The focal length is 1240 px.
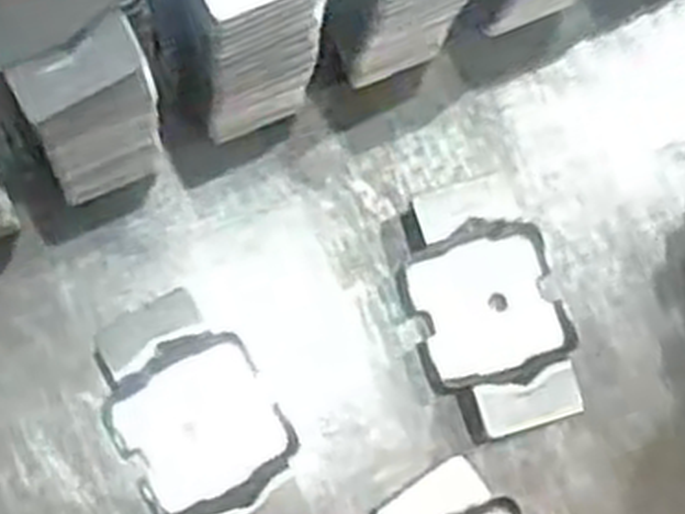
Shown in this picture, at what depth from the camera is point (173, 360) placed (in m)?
0.43

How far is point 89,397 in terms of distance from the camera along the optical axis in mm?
442

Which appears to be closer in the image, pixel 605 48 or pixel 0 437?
pixel 0 437

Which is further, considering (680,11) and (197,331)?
(680,11)

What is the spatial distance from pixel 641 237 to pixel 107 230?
20.0cm

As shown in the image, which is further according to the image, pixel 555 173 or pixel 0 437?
pixel 555 173

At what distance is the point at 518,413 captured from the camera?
0.44 metres

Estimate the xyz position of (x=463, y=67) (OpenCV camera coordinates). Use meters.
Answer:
(0.046, -0.073, 0.485)

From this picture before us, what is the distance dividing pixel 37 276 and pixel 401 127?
148 millimetres

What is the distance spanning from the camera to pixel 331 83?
474 mm

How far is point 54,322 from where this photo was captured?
0.45 meters

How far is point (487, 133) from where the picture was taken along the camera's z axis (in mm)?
481

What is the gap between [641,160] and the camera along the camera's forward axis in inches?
19.20

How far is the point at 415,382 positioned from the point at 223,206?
96mm

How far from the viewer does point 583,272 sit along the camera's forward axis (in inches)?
18.65

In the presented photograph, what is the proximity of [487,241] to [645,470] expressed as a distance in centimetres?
10.1

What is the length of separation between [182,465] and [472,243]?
0.13 meters

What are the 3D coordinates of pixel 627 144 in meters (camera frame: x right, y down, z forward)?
(0.108, -0.043, 0.488)

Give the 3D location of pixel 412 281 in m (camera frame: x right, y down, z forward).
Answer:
(0.025, 0.009, 0.461)

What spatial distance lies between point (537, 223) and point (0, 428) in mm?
212

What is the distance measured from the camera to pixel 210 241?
454 mm
